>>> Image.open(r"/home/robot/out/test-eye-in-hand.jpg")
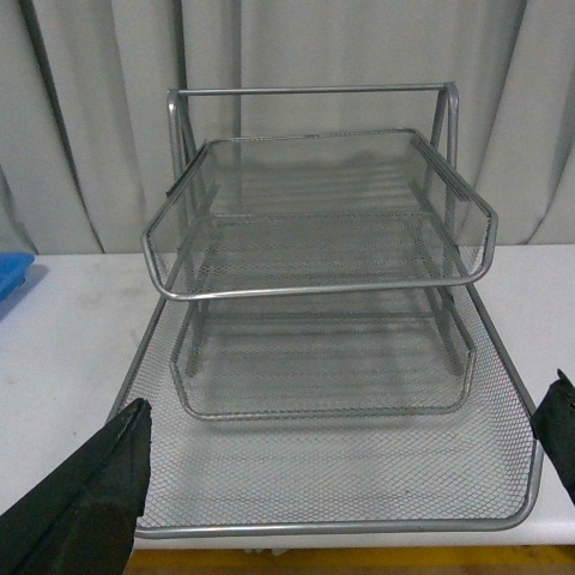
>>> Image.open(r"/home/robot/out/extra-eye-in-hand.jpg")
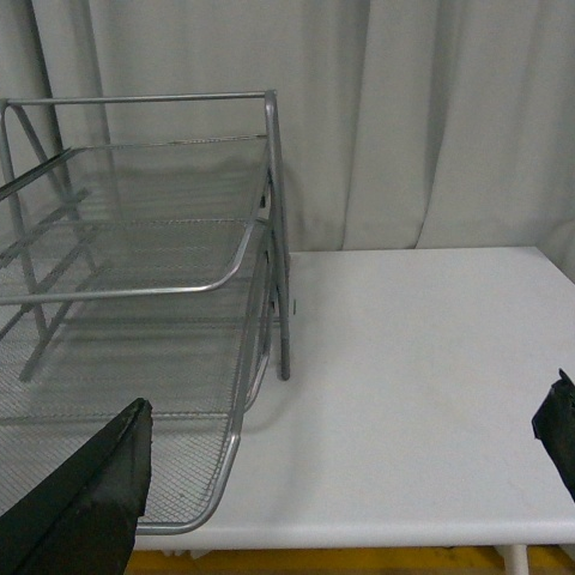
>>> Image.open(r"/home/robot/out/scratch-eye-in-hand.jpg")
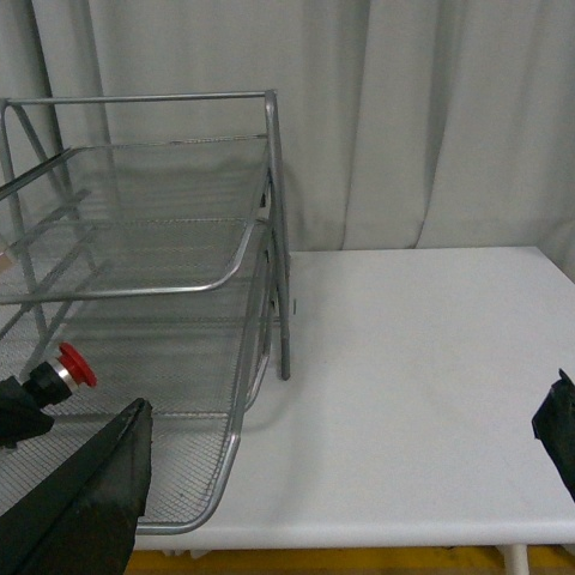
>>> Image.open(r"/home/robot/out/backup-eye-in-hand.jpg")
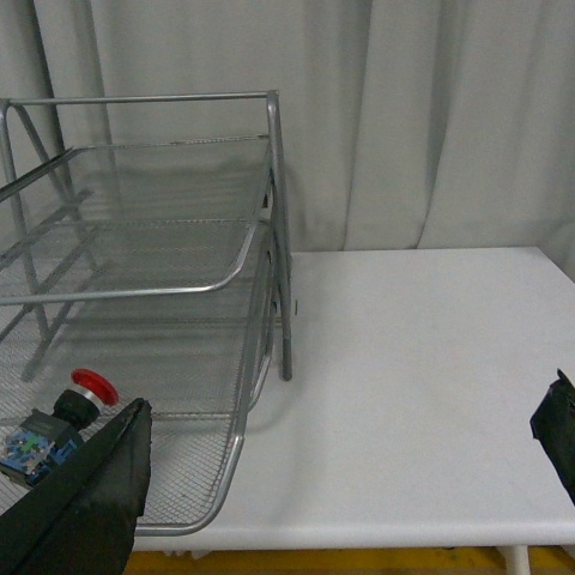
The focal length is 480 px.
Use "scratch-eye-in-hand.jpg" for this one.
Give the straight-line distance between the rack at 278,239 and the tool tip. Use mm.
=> about 376 millimetres
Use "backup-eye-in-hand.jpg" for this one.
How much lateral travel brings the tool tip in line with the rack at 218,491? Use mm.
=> left: 47 millimetres
